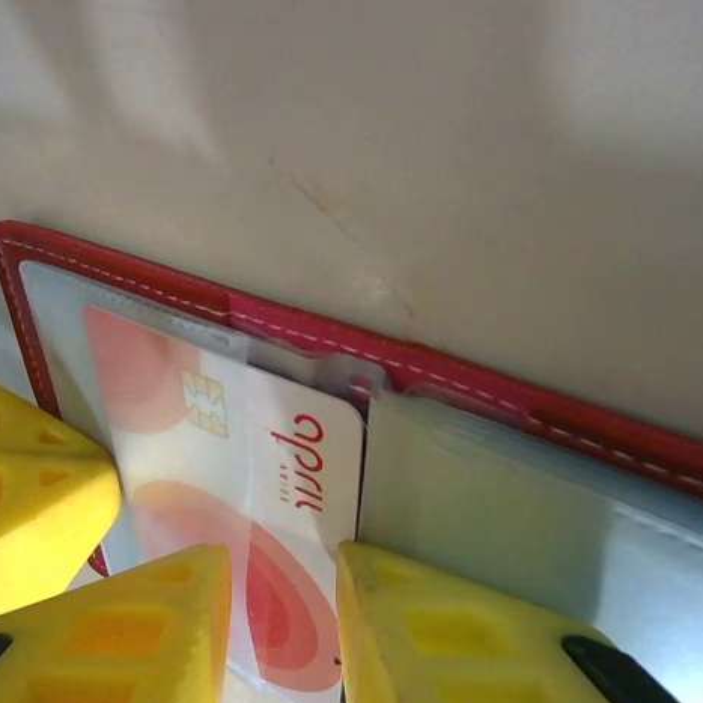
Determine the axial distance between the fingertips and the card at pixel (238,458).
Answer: 9 mm
